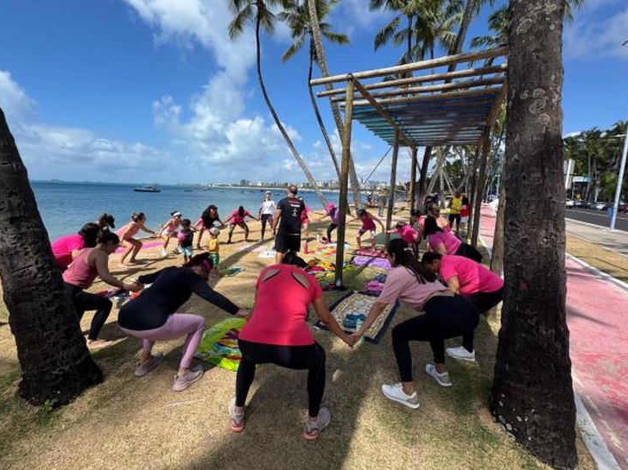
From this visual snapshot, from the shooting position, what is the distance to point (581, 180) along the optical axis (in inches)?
2420

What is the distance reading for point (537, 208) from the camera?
2409 millimetres

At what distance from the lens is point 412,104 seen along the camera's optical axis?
6.99 meters

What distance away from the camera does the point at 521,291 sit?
8.19 feet

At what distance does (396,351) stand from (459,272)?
125 centimetres

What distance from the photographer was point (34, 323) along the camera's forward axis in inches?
102

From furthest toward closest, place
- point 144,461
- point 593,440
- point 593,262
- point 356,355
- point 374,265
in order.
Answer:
point 593,262, point 374,265, point 356,355, point 593,440, point 144,461

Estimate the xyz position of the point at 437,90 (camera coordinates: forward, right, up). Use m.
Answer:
(5.93, 2.28, 2.68)

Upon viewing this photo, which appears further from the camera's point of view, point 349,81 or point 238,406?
point 349,81

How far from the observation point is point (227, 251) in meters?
9.74

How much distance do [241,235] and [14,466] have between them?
11565mm

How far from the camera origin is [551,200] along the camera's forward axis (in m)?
2.39

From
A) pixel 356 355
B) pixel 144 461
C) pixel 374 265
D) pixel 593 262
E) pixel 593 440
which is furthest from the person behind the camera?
pixel 593 262

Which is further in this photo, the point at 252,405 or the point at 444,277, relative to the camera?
the point at 444,277

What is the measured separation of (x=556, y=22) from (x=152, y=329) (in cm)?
405

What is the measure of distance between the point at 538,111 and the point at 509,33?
76 centimetres

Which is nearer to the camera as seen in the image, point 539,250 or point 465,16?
point 539,250

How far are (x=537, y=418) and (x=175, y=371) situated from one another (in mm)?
3290

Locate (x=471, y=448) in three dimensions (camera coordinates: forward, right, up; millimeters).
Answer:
(2472, 1205, -1655)

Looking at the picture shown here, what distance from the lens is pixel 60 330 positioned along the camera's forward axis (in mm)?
2691

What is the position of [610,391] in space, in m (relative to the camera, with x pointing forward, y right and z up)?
(3.39, 3.05, -1.62)

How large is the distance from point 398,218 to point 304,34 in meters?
12.8

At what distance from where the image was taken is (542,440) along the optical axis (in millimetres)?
2438
